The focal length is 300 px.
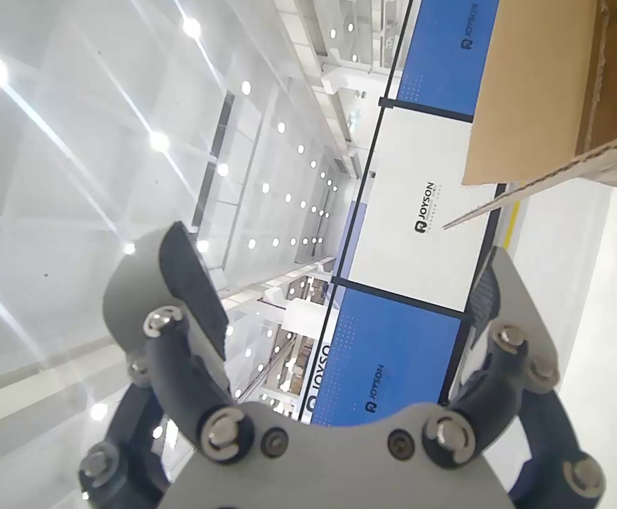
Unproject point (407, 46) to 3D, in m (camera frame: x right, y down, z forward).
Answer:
(0.828, -1.773, 2.341)

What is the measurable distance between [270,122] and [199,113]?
3252 millimetres

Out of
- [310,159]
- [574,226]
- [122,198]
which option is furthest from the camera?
[310,159]

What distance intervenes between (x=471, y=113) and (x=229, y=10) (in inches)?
342.93

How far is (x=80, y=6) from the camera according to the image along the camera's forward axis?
5042mm

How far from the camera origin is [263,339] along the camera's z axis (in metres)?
11.203

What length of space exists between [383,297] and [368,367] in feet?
1.840

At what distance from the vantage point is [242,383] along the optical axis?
442.55 inches

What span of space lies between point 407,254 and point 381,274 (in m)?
0.251

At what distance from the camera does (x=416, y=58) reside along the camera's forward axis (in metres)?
2.150

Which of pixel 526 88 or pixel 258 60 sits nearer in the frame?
pixel 526 88

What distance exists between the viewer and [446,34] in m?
2.082

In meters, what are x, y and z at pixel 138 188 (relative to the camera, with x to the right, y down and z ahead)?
(-4.098, -1.593, 7.407)

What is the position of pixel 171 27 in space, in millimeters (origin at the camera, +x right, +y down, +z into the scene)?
(-3193, -5210, 6633)

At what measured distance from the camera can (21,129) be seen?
505.6cm

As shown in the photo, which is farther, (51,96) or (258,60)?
(258,60)

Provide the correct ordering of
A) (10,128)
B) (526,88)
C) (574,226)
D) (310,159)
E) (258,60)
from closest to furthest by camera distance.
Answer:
(526,88), (574,226), (10,128), (258,60), (310,159)

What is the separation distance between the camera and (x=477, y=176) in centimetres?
31.5

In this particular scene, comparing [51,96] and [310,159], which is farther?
[310,159]

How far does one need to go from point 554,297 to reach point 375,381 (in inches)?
56.84

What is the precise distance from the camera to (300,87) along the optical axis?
11.611 metres

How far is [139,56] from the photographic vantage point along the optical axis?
20.583ft

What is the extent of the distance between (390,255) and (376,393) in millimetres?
1085
